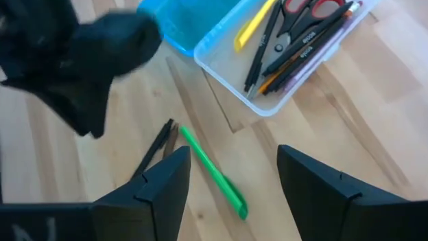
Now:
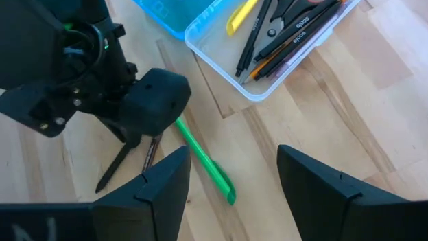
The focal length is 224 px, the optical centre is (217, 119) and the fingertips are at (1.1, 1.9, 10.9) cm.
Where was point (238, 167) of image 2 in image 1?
[249, 181]
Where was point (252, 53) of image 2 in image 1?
[259, 68]
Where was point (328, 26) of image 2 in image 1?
[335, 40]
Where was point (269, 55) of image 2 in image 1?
[277, 70]
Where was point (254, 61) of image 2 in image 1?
[262, 76]
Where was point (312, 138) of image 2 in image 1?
[322, 150]
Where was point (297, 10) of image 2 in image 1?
[303, 25]
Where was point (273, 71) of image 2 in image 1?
[281, 85]
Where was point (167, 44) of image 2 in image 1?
[176, 61]
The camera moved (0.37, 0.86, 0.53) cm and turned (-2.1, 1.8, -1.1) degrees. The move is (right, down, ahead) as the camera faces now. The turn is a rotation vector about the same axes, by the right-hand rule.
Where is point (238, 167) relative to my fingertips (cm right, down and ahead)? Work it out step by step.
Same point in image 1: (249, 181)
Lens distortion: small
Corrected for the turn = (249, 181) rotated by (2.1, -1.8, 1.1) degrees = (240, 173)
Parallax in y = 173 - 167 = 6 px, too small to triangulate
Depth by eye ~ 26.4 cm
Right of the camera = (x - centre x) * depth / focal length = (238 - 217) * 26.4 / 224 = 2.5 cm
Down from the camera = (y - centre y) * depth / focal length = (167 - 119) * 26.4 / 224 = 5.7 cm
From the fingertips = (right, down, depth) - fingertips = (2.5, 5.7, 26.4) - (1.1, 1.9, 10.9) = (1.4, 3.8, 15.5) cm
Between the fingers? no
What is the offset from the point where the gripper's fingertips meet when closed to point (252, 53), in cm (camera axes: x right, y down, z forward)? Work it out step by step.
Same point in image 1: (259, 68)
Lens distortion: small
Corrected for the turn = (259, 68) rotated by (2.1, -1.8, 1.1) degrees = (253, 60)
Parallax in y = 60 - 53 = 7 px, too small to triangulate
Depth by eye ~ 28.5 cm
Right of the camera = (x - centre x) * depth / focal length = (252 - 217) * 28.5 / 224 = 4.5 cm
Down from the camera = (y - centre y) * depth / focal length = (53 - 119) * 28.5 / 224 = -8.4 cm
From the fingertips = (right, down, depth) - fingertips = (4.5, -8.4, 28.5) - (1.1, 1.9, 10.9) = (3.4, -10.3, 17.6) cm
Between the fingers? no
